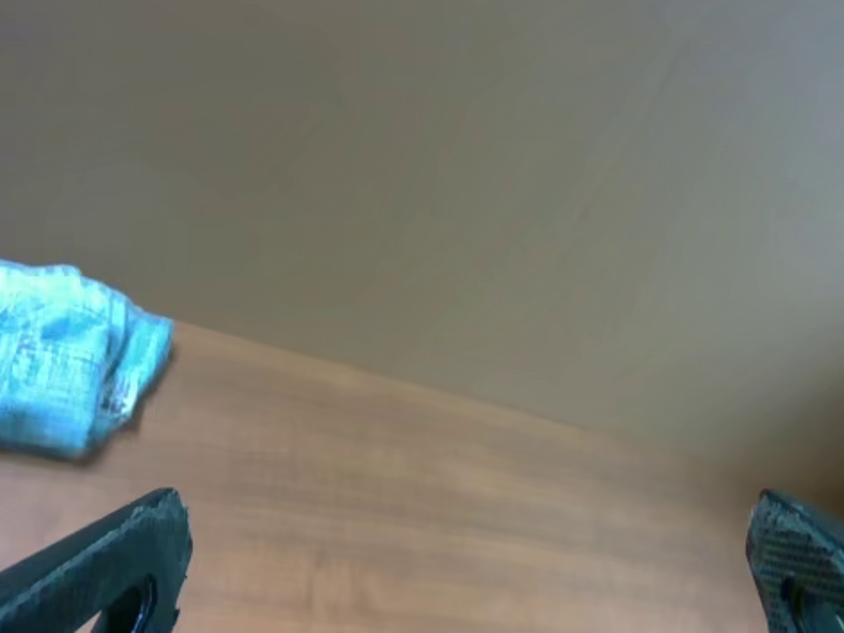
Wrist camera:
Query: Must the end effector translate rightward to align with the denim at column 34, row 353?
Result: no
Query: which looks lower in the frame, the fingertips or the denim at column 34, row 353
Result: The fingertips.
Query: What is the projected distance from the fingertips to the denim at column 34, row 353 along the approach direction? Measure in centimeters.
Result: 27.3 cm.
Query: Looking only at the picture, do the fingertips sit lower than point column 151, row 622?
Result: No.
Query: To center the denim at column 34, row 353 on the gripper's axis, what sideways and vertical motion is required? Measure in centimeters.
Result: 30.4 cm left, 12.8 cm down.
